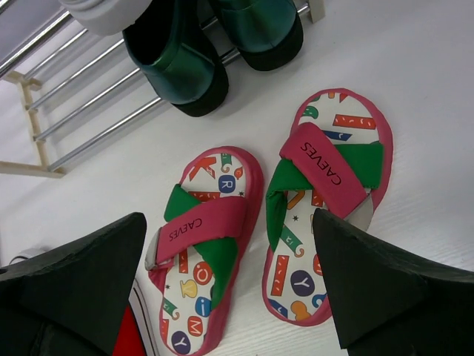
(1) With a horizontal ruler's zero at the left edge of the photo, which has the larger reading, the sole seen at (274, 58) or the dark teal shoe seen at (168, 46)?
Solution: the sole
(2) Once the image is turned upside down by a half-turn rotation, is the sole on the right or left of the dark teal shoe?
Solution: left
